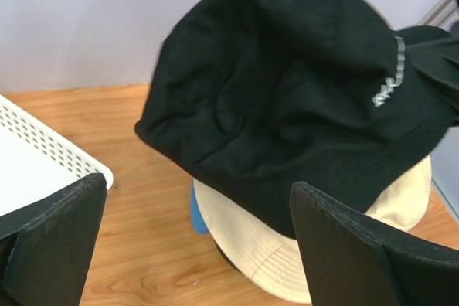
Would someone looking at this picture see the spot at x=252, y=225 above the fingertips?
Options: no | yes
no
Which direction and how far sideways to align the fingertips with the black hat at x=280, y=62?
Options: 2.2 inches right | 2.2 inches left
2.2 inches right
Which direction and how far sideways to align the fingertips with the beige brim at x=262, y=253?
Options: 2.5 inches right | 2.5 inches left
2.5 inches right
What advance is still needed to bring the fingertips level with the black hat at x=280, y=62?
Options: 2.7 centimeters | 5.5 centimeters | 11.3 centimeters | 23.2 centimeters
11.3 centimeters
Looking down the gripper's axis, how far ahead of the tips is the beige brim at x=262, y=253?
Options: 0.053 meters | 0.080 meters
0.053 meters
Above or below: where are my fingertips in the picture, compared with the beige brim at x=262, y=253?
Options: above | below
above
